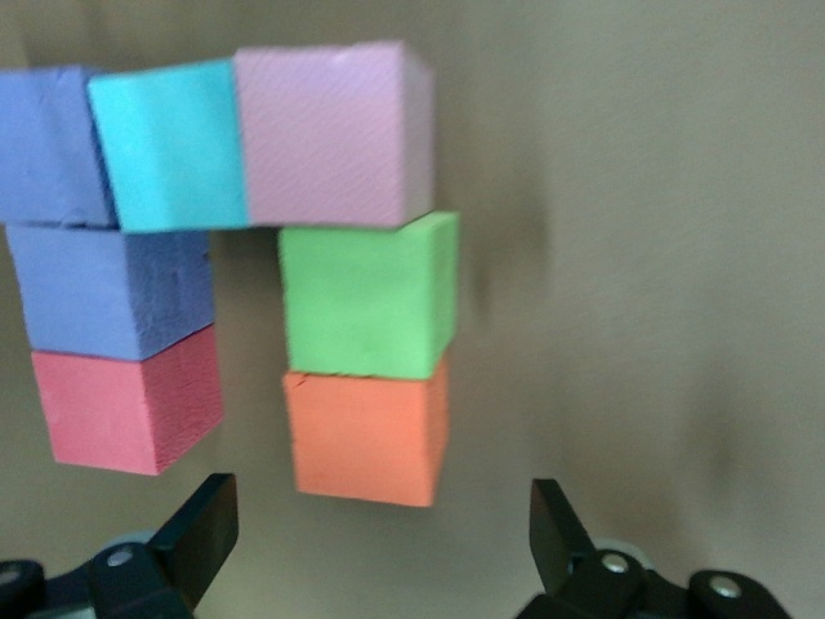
<question>To bring the end orange block located at column 368, row 432 to the partial digit located at column 173, row 161, is the motion to the right or to the left in the image?
a) left
b) right</question>
<answer>a</answer>
<question>To drag the partial digit located at column 173, row 161 across to the end orange block located at column 368, row 432, does it go up or down in the image?
a) up
b) down</question>
<answer>b</answer>
<question>Looking at this image, if the gripper moves 1 inch forward, will the fingertips travel beyond the end orange block located at column 368, row 432?
a) Yes
b) No</question>
<answer>b</answer>
